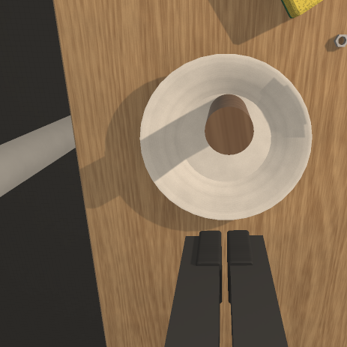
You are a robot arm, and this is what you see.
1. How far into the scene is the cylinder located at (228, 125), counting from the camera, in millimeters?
roughly 218 millimeters
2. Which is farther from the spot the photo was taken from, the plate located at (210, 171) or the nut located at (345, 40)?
the plate
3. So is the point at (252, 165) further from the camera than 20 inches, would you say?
no
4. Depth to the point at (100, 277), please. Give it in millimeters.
roughly 377 millimeters
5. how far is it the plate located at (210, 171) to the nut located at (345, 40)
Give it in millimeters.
roughly 164 millimeters
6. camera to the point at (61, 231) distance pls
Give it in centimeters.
roughly 132.1 centimeters
